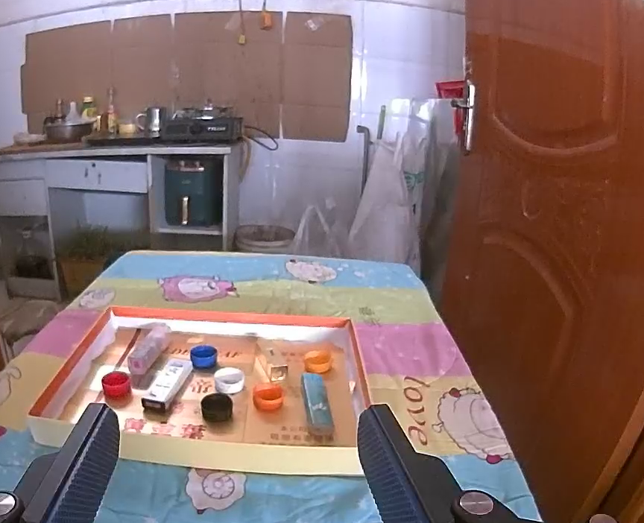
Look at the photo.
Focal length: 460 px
Query: Range to the stove seen at 201,129? In mm, please. Format: JSON
Result: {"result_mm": 1727}
Query: Work out how far the white Hello Kitty box seen at 167,385 is from the camera's viewpoint. In mm, please. Format: JSON
Result: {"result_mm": 416}
Query: Is the teal box seen at 316,405 located more distant from the camera compared to the point at 329,109? Format: JSON
Result: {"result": false}
Query: Checking: how far is the black cap seen at 218,407 from my camera right now? In mm, please. Format: JSON
Result: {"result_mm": 398}
Query: I need to know which of the point at 36,180 and the orange-rimmed box lid seen at 72,374 is farther from the camera. Format: JSON
Result: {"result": "point at 36,180"}
Query: Estimate depth: the point at 374,23. In mm, please. Format: JSON
Result: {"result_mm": 2094}
